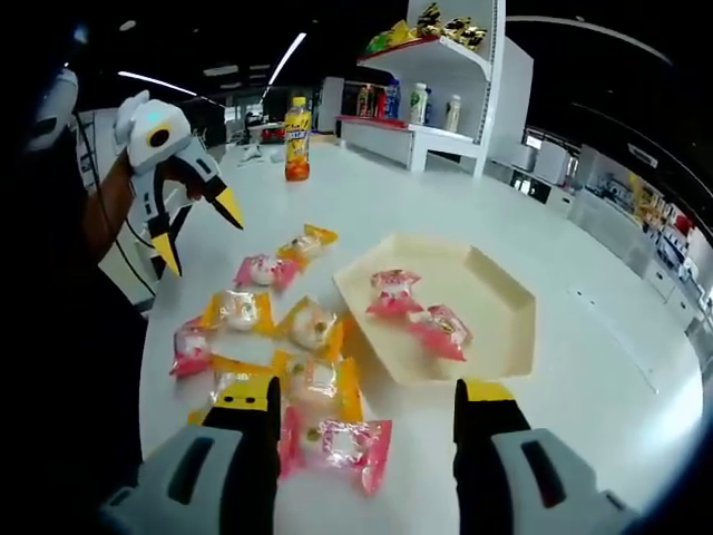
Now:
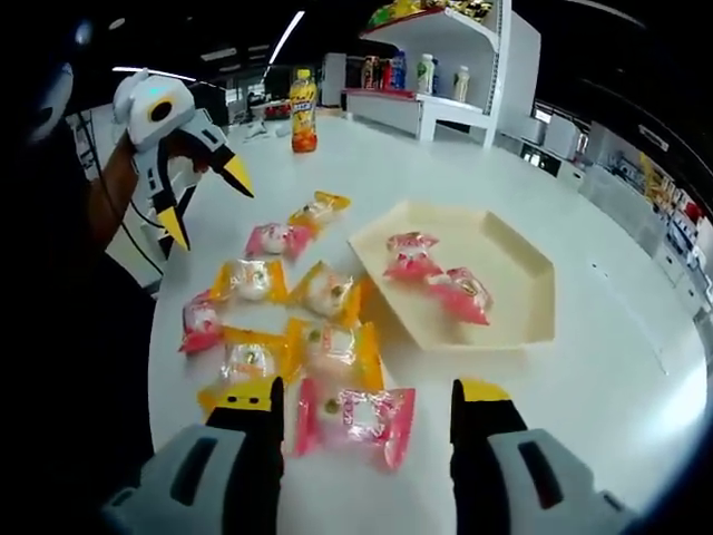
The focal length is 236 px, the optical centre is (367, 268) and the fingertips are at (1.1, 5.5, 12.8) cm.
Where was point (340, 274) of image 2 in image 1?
[324, 310]
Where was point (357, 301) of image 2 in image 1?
[339, 337]
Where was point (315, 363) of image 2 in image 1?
[298, 395]
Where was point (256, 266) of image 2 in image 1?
[245, 298]
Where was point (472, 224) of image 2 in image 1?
[457, 259]
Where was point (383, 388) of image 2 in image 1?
[362, 419]
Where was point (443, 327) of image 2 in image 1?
[422, 363]
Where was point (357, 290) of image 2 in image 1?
[339, 326]
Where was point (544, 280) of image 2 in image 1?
[525, 313]
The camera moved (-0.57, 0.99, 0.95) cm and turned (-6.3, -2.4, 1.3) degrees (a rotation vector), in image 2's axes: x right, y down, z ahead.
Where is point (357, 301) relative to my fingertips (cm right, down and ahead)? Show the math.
In image 1: (339, 337)
Lens distortion: small
Corrected for the turn = (339, 337) rotated by (6.3, 2.4, -1.3) degrees = (351, 310)
Parallax in y = 310 - 301 = 9 px, too small to triangulate
Depth ≈ 17.5 cm
Right of the camera = (x - centre x) × depth / focal length = (357 - 367) × 17.5 / 236 = -0.7 cm
Down from the camera = (y - centre y) × depth / focal length = (301 - 268) × 17.5 / 236 = 2.4 cm
Offset = (right, down, depth) - fingertips = (-0.7, 2.4, 17.5) - (1.1, 5.5, 12.8) = (-1.8, -3.1, 4.7) cm
Is that point where the fingertips would close? no
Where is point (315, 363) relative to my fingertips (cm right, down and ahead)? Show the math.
In image 1: (298, 395)
Lens distortion: too large to triangulate
Depth ≈ 13.3 cm
Right of the camera ≈ -3.1 cm
Down from the camera ≈ 5.8 cm
Offset = (right, down, depth) - fingertips = (-3.1, 5.8, 13.3) - (1.1, 5.5, 12.8) = (-4.2, 0.3, 0.5) cm
Is that point where the fingertips would close? maybe
